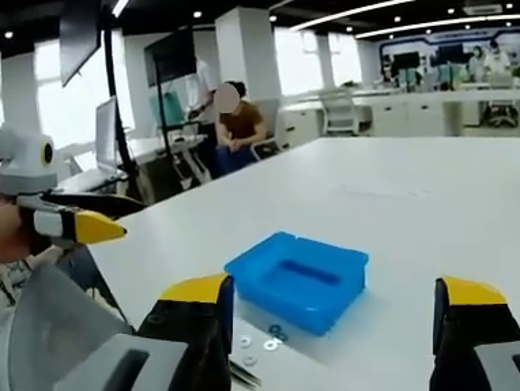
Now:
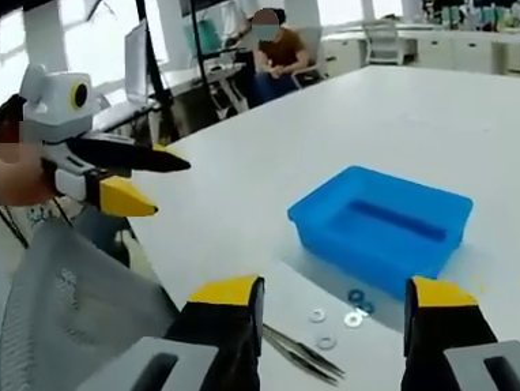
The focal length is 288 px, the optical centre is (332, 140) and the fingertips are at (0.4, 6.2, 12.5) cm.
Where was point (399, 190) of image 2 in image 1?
[314, 250]
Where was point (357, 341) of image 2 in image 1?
[274, 360]
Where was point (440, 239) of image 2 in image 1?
[337, 284]
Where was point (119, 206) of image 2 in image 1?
[92, 233]
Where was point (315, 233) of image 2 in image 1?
[247, 284]
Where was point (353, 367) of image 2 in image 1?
[269, 378]
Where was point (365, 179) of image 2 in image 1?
[289, 242]
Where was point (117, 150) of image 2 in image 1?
[87, 200]
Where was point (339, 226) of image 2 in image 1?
[268, 279]
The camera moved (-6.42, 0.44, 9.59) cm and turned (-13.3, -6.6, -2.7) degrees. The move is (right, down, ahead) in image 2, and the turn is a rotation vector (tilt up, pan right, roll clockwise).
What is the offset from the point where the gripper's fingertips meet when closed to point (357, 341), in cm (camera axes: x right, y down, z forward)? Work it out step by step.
Same point in image 1: (274, 360)
Lens distortion: too large to triangulate
Estimated depth ≈ 20.1 cm
Right of the camera ≈ 2.1 cm
Down from the camera ≈ 17.1 cm
From the fingertips = (right, down, depth) − fingertips = (2.1, 17.1, 20.1) − (0.4, 6.2, 12.5) = (1.7, 10.9, 7.6) cm
Between the fingers? no
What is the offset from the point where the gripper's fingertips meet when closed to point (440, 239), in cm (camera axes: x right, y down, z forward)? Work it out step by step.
Same point in image 1: (337, 284)
Lens distortion: too large to triangulate
Estimated depth ≈ 29.3 cm
Right of the camera ≈ 12.1 cm
Down from the camera ≈ 11.1 cm
From the fingertips = (right, down, depth) − fingertips = (12.1, 11.1, 29.3) − (0.4, 6.2, 12.5) = (11.7, 4.9, 16.8) cm
Between the fingers? no
